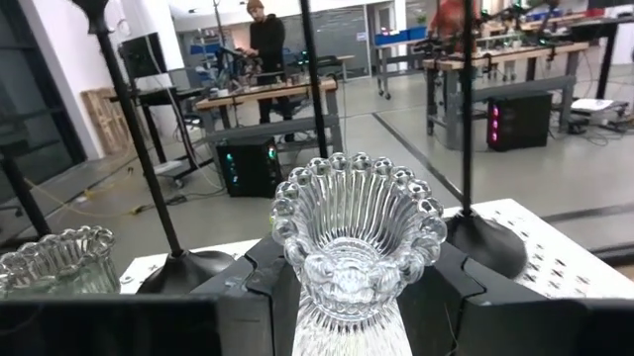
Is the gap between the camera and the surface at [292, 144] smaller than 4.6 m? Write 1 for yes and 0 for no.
1
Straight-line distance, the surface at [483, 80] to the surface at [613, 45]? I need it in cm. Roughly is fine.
Close to 116 cm.
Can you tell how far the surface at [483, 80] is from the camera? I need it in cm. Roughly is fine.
320 cm.
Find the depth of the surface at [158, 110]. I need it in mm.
The depth is 3713 mm.
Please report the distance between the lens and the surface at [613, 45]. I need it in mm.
Roughly 2986 mm.
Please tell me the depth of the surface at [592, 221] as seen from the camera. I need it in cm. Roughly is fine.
I'd estimate 185 cm.
